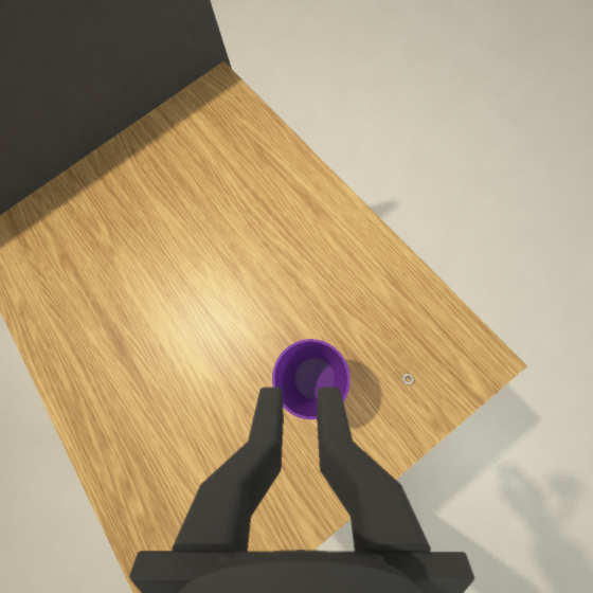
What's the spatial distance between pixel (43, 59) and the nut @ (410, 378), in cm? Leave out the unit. 67.2
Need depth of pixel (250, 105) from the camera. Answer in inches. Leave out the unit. 22.3
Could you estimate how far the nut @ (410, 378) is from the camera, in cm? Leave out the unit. 42.0
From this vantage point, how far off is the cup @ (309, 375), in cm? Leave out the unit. 43.2
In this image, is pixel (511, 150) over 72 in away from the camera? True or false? False.
